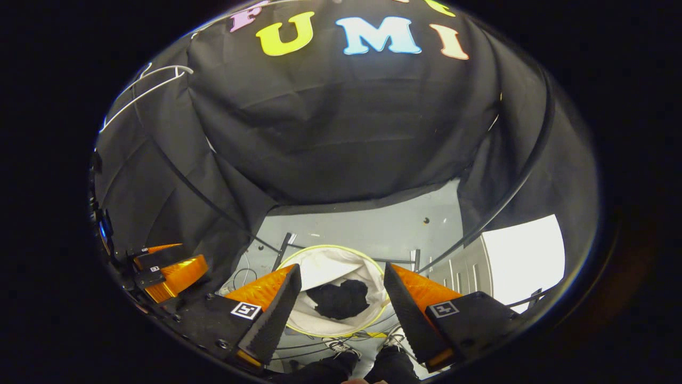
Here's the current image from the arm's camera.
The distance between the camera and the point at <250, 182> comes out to 100.3 centimetres.
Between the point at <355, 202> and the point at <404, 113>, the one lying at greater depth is the point at <355, 202>.
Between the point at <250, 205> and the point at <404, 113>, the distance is 115.9 centimetres.
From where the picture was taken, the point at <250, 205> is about 107.3 centimetres away.
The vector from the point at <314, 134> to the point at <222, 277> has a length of 145.3 centimetres.
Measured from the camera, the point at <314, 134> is 80.2 centimetres away.
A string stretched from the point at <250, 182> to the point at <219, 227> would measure 45.3 centimetres.
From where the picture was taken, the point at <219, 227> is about 97.1 centimetres away.
